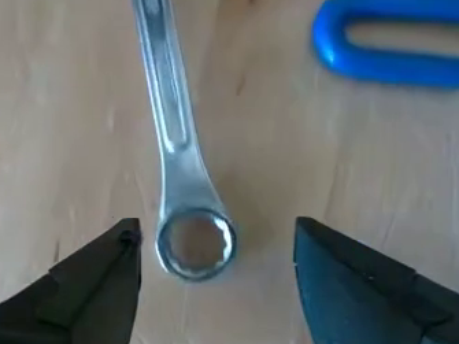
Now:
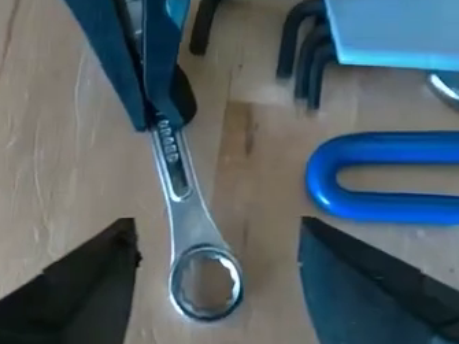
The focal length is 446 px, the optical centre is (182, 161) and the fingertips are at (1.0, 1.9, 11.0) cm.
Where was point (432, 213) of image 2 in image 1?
[439, 75]
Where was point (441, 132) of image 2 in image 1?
out of view
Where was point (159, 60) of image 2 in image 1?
out of view
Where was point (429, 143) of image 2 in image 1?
out of view
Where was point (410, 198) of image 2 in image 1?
[420, 55]
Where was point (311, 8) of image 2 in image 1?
out of view
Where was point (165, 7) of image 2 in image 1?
out of view
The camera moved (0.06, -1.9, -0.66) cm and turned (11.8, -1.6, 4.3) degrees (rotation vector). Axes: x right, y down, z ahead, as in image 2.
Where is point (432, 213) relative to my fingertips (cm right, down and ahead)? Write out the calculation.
Match in image 1: (439, 75)
Lens distortion: small
Without the rotation = (439, 75) rotated by (-11.8, 1.6, -4.3) degrees = (446, 148)
Parallax in y = 148 - 213 = -65 px
Pixels from centre = 148 - 161 = -13 px
Depth = (focal length × move down - pixels from centre × move ahead) / parallax = (446 × (-1.9) - (-13) × (-0.66)) / (-65) = (-847.4 - 8.58) / (-65) = -855.98 / (-65) = 13.2 cm
Right of the camera = (x - centre x) × depth / focal length = (432 - 182) × 13.2 / 446 = 7.4 cm
Down from the camera = (y - centre y) × depth / focal length = (213 - 161) × 13.2 / 446 = 1.5 cm
From the fingertips = (right, down, depth) - fingertips = (7.4, 1.5, 13.2) - (1.0, 1.9, 11.0) = (6.4, -0.4, 2.2) cm
Between the fingers? no
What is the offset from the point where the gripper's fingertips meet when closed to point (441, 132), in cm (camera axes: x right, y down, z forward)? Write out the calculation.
Match in image 1: out of view, so can't triangulate
Estimated depth ≈ 13.3 cm
Right of the camera = (x - centre x) × depth / focal length = (441 - 182) × 13.3 / 446 = 7.7 cm
Down from the camera = (y - centre y) × depth / focal length = (132 - 161) × 13.3 / 446 = -0.9 cm
From the fingertips = (right, down, depth) - fingertips = (7.7, -0.9, 13.3) - (1.0, 1.9, 11.0) = (6.7, -2.8, 2.3) cm
Between the fingers? no
